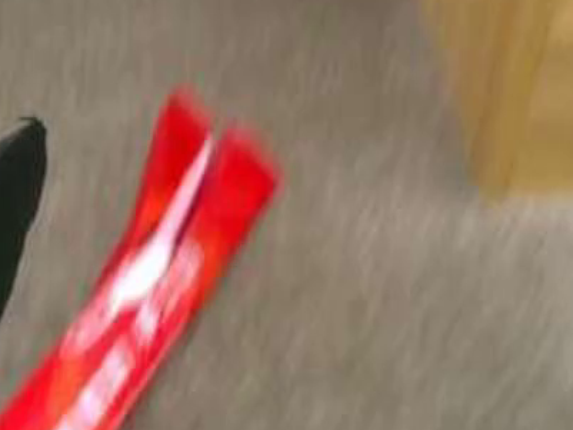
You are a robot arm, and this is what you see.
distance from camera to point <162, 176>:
0.40 m
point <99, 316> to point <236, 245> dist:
0.08 m
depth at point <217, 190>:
0.40 m
